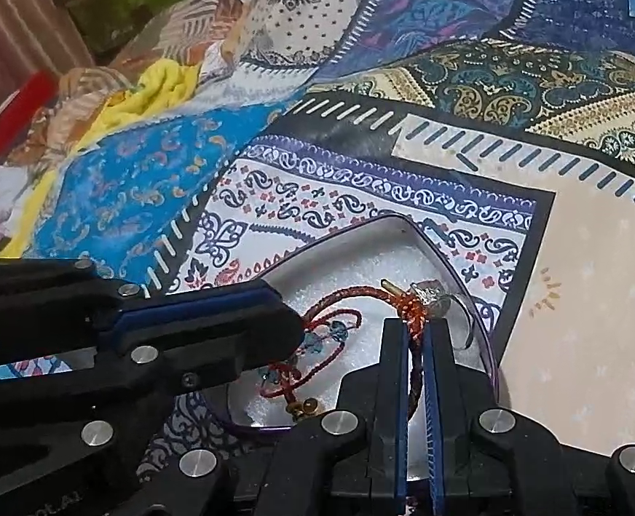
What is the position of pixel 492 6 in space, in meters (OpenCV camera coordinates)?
(0.187, -0.282, 0.419)

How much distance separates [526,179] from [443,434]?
0.504ft

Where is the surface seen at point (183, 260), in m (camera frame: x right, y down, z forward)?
(-0.073, 0.002, 0.239)

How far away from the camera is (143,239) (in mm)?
260

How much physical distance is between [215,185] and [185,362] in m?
0.154

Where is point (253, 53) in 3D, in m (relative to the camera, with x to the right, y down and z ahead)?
(-0.085, -0.244, 0.505)

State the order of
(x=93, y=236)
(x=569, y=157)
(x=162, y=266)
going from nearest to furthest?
(x=569, y=157), (x=162, y=266), (x=93, y=236)

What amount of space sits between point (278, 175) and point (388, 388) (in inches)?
6.62

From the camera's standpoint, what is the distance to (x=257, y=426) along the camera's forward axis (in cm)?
15.0

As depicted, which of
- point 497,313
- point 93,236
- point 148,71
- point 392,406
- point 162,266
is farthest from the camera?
point 148,71

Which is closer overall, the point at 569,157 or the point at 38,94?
the point at 569,157

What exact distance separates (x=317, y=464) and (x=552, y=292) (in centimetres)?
13.4

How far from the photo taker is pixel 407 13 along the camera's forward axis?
451mm

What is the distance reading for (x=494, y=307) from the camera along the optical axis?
0.169 m

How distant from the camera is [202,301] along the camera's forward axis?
5.02 inches

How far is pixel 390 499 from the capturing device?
0.067 m

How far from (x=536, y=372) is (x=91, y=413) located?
0.144 metres

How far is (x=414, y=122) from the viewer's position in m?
0.225

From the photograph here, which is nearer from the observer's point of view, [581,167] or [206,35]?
[581,167]

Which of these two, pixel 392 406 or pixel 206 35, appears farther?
pixel 206 35

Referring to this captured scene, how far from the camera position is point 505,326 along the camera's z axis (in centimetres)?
16.4

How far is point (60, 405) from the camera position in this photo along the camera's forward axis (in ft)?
0.277

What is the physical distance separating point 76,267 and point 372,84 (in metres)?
0.187
